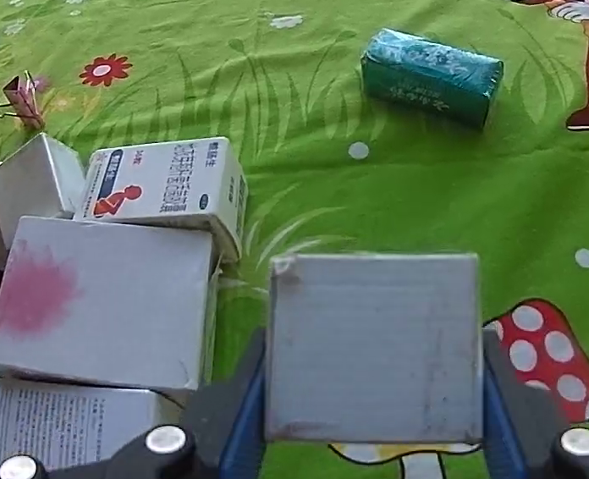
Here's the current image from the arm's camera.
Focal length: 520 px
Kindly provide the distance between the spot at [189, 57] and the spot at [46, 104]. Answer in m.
0.105
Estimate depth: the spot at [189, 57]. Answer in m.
0.315
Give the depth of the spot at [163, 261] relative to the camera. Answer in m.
0.198
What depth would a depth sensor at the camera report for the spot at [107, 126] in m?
0.293
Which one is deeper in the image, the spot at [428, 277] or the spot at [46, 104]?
spot at [46, 104]
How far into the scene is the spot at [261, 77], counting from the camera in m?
0.294
